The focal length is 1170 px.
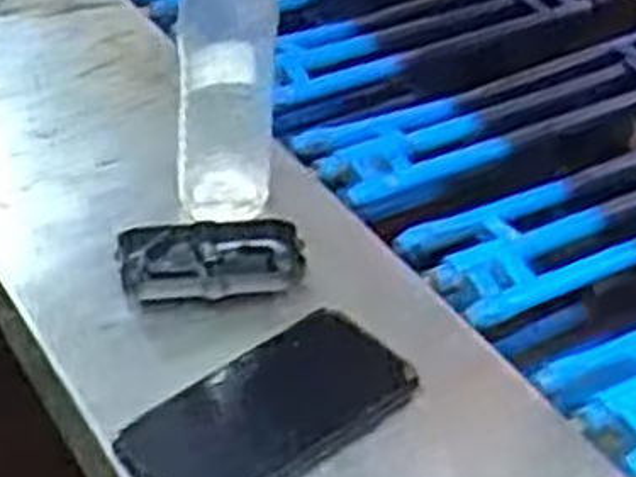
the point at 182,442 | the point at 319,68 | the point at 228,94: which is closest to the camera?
the point at 182,442

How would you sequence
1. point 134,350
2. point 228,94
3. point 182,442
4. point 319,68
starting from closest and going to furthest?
point 182,442 → point 134,350 → point 228,94 → point 319,68

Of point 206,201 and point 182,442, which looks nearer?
point 182,442

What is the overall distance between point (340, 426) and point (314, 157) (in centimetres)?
32.4

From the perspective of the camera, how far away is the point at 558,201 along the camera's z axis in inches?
35.33

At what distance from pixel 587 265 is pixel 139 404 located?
0.357m

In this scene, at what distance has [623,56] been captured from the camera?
1.076 meters

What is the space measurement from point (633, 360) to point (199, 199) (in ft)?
0.973

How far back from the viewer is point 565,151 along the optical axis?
3.133 feet

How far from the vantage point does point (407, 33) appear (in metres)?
1.106

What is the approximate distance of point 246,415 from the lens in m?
0.640

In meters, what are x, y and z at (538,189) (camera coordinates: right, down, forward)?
(0.165, -0.038, 0.906)

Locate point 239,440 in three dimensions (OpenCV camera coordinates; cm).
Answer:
(-4.2, 10.7, 62.5)

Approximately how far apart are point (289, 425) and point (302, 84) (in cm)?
43.7

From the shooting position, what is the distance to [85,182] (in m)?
0.815

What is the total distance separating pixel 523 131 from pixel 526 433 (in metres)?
0.380

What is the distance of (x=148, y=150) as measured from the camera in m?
0.833

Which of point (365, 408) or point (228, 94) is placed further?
point (228, 94)

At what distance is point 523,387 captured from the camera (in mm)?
679

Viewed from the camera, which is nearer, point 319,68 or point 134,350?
point 134,350

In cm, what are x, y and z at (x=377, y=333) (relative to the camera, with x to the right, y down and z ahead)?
(3.4, 5.6, 70.2)

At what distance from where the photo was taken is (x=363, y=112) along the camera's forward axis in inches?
38.56

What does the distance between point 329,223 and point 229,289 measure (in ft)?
0.312
